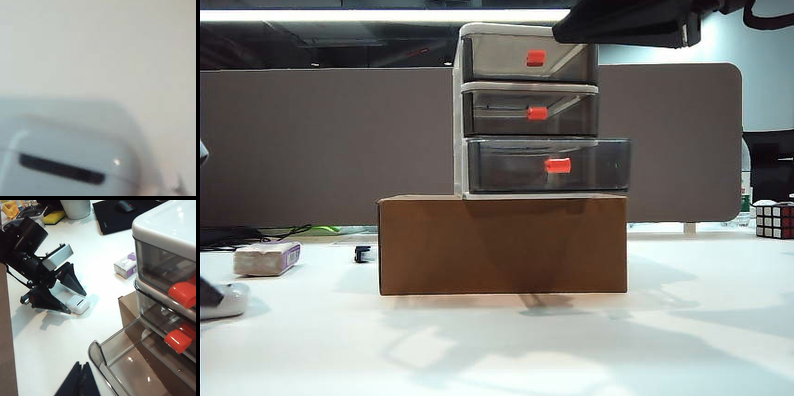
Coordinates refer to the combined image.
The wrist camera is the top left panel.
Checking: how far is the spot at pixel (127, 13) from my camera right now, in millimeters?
160
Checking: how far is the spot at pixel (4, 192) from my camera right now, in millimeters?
107
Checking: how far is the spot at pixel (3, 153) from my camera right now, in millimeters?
111
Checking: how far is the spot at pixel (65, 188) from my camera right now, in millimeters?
109
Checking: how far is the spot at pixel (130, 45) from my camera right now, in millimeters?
154
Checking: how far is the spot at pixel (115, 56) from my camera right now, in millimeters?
151
